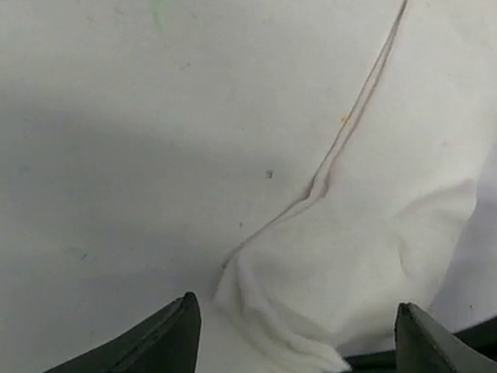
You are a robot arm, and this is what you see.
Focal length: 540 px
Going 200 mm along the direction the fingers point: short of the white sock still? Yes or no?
No
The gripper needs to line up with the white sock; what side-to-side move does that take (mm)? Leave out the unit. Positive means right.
58
